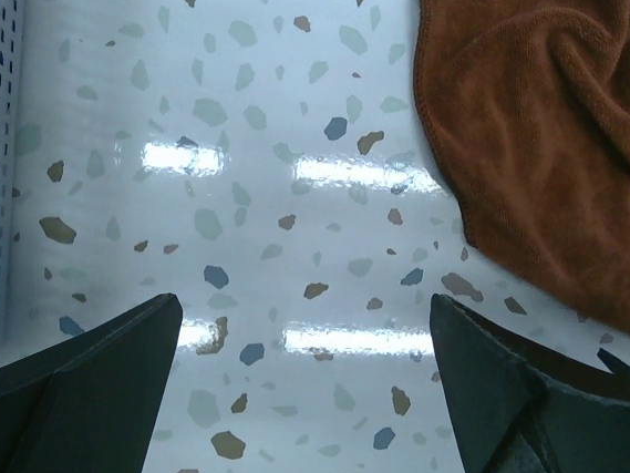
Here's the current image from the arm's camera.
Depth reading at point [349, 185] (cm)? Reply in plain English.
Answer: Along the camera's viewing axis, point [349, 185] is 26.4 cm out.
Find the distance between the brown towel at [553, 129] and the camera. Give it in cm. Reply in plain English.
Answer: The camera is separated from the brown towel at [553, 129] by 26.4 cm.
Give me the depth of point [182, 286]. Give it in cm. Reply in plain English.
Answer: From the viewpoint of this photo, point [182, 286] is 25.6 cm away.
depth of point [354, 264]
Give it in cm. Reply in plain English.
Answer: The distance from the camera to point [354, 264] is 26.6 cm.
i need the depth for point [489, 256]
Give it in cm. Reply in plain English.
Answer: Seen from the camera, point [489, 256] lies at a depth of 27.1 cm.
